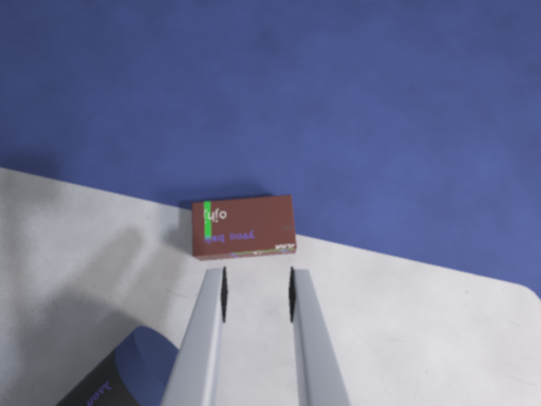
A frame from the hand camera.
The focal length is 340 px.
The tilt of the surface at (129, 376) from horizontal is 15 degrees.
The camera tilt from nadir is 17 degrees.
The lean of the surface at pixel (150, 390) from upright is 81 degrees.
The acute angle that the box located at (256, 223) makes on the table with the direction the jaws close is 4 degrees.
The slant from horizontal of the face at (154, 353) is 90 degrees.
